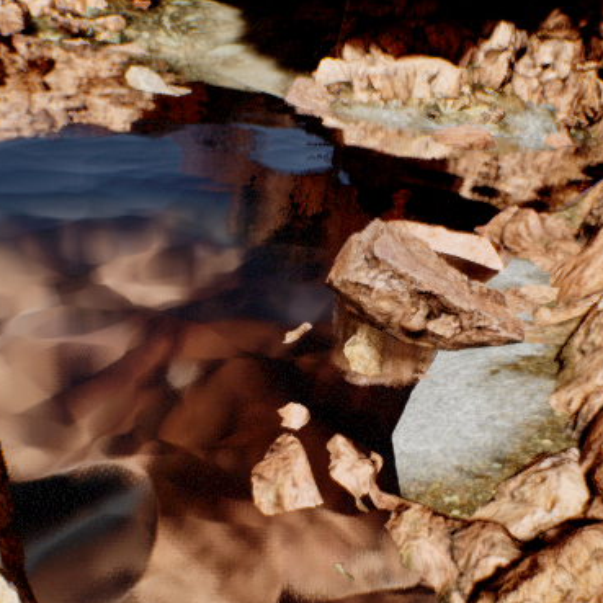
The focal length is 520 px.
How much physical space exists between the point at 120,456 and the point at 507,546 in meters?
6.80

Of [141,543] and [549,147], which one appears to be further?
[549,147]

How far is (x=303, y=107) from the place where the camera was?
3781 centimetres

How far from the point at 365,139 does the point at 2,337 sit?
2469 cm

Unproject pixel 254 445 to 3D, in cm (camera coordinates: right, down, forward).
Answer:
(-88, 281, 1004)

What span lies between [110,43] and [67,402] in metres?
45.3

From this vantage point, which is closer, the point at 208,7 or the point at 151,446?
the point at 151,446

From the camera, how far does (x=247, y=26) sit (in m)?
52.3

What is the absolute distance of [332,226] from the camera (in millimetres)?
20167

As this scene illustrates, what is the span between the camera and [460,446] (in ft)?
32.6

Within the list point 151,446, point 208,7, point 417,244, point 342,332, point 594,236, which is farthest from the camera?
point 208,7

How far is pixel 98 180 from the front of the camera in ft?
70.5

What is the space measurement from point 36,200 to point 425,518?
54.8 ft

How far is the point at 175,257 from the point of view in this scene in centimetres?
1659

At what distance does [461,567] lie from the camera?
7321 millimetres

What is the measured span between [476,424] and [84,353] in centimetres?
867

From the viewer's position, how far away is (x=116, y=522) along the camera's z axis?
8374 millimetres

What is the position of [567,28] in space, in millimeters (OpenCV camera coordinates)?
(21046, -21127, 41824)

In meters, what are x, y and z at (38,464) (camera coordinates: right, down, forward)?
(-4.45, 2.86, 9.31)

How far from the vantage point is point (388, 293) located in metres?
12.9

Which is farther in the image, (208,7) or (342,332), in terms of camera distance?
(208,7)

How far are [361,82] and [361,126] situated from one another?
642cm

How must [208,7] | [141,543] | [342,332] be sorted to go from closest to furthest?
[141,543], [342,332], [208,7]
